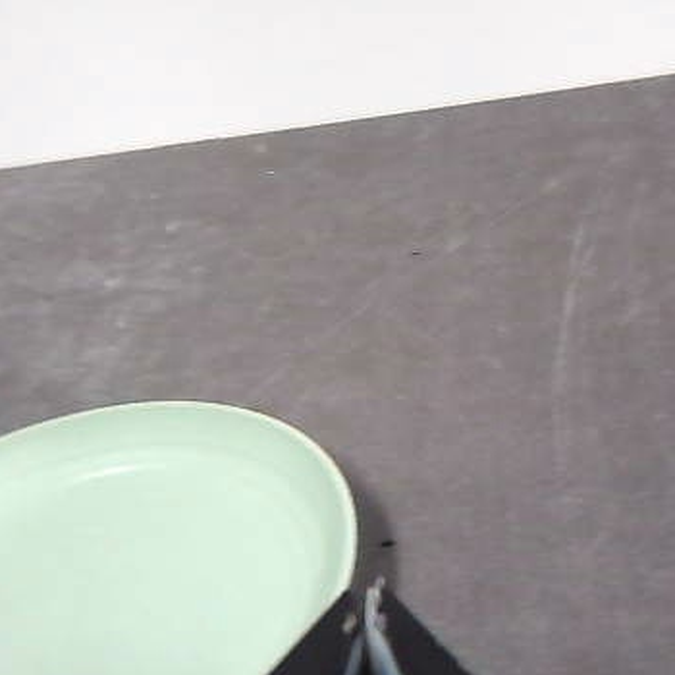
The plate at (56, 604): how far in front of the fingers, along the direction the hand points?
Answer:
14.9 cm
how far sideways is the plate from the tool tip
Answer:
10.8 cm to the left
